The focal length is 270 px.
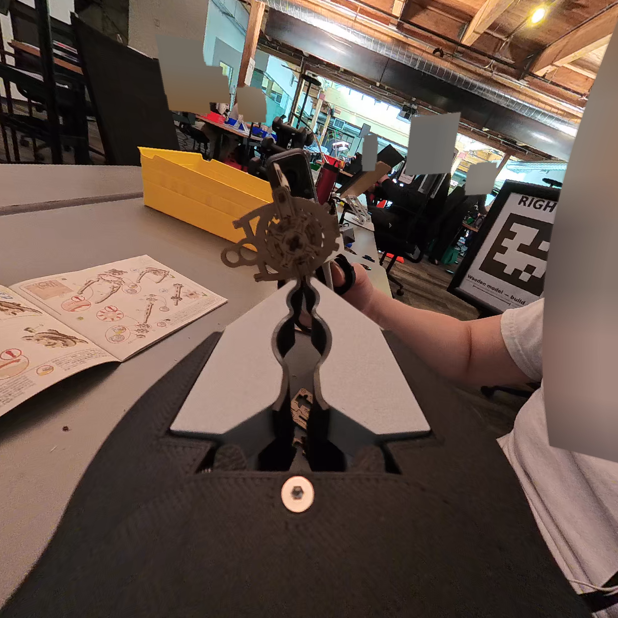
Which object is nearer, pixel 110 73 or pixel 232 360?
pixel 232 360

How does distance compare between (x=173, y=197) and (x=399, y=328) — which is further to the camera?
(x=173, y=197)

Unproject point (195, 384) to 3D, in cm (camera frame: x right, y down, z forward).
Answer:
(-3.2, 2.1, 7.7)

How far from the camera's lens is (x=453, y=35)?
4381mm

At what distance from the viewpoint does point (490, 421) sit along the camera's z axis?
65.04 inches

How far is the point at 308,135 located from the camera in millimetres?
1107

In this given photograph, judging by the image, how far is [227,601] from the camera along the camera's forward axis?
0.040 m

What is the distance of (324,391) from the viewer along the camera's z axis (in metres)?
0.074

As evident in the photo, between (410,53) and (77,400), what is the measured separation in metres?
6.422

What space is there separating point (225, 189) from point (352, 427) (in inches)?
19.99

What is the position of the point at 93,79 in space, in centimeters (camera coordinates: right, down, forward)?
(-57.6, -61.3, 70.9)

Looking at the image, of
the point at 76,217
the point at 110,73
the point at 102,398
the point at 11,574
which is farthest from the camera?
the point at 110,73

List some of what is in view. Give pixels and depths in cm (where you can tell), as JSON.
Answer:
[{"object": "wheel", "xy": [290, 246], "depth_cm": 14.3}, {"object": "desk", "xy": [69, 225], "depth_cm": 37.9}, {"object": "thin flat strip", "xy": [280, 183]}]

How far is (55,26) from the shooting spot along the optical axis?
2.296 meters

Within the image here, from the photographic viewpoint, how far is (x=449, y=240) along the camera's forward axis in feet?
7.488

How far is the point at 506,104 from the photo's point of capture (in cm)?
470.8

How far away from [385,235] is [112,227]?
1954mm

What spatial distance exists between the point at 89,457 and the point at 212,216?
0.443 meters
